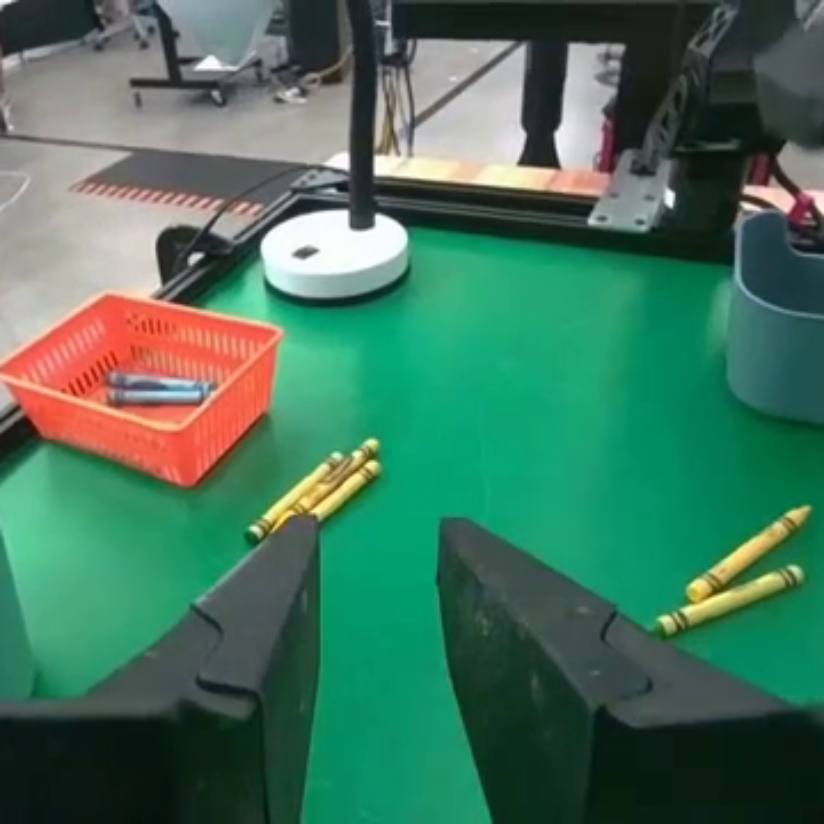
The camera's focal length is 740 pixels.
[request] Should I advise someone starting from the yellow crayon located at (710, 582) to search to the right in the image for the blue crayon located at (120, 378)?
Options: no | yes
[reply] no
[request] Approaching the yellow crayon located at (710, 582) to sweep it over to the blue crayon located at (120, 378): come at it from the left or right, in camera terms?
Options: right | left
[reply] right
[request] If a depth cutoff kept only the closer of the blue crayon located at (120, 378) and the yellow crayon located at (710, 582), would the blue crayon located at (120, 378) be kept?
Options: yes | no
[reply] no
